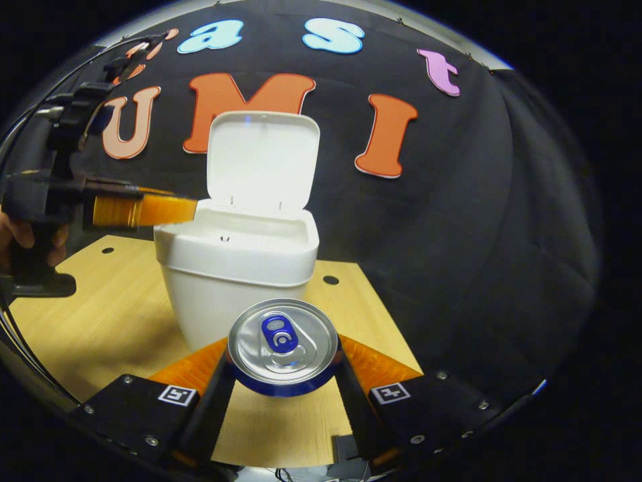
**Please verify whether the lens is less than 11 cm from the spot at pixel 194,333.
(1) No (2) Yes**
1

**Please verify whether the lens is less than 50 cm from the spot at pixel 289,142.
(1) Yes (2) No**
1

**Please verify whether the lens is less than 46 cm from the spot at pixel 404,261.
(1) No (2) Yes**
1

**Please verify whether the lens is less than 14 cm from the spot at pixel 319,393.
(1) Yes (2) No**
2

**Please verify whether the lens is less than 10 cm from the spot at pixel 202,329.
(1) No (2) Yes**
1

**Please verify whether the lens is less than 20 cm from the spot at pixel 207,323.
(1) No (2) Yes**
1

